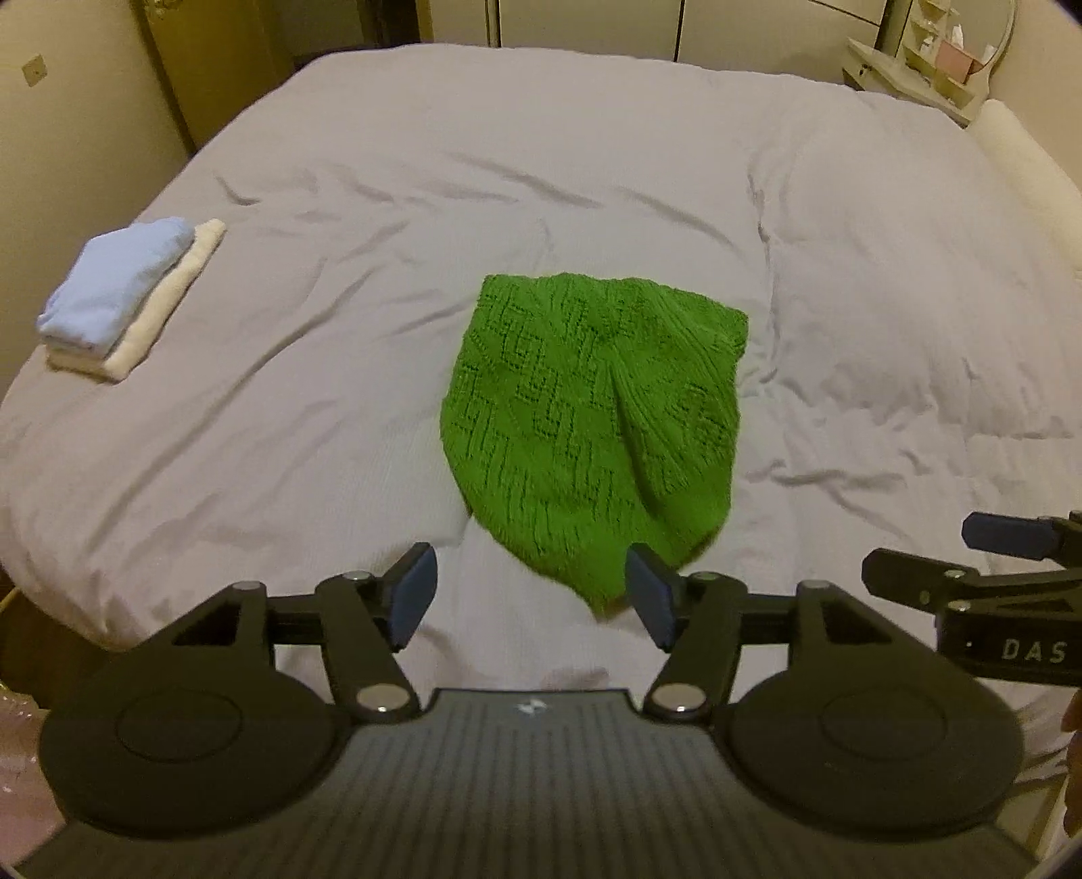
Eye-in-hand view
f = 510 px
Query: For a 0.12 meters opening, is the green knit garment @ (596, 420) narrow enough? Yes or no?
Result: no
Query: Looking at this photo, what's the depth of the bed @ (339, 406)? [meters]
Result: 0.52 meters.
